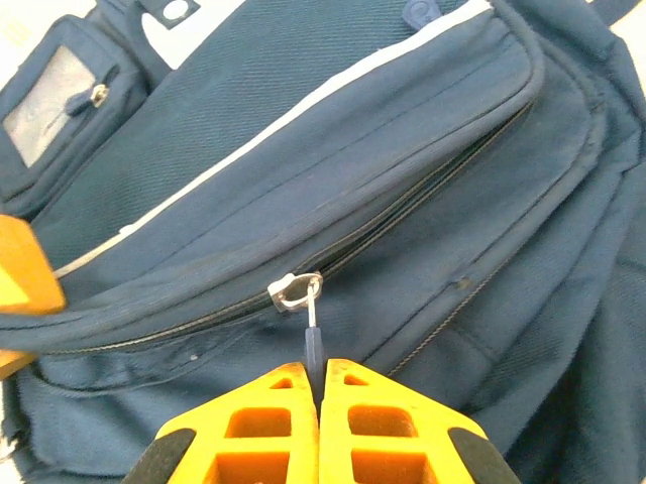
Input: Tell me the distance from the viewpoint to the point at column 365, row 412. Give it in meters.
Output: 0.072 meters.
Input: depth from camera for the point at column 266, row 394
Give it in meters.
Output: Depth: 0.075 meters.
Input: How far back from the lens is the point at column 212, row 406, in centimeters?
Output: About 7.0 centimeters from the camera.
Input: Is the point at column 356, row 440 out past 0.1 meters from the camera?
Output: nope
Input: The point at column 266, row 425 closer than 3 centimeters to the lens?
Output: nope
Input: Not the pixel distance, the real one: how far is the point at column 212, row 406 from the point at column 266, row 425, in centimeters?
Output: approx 1.1 centimeters
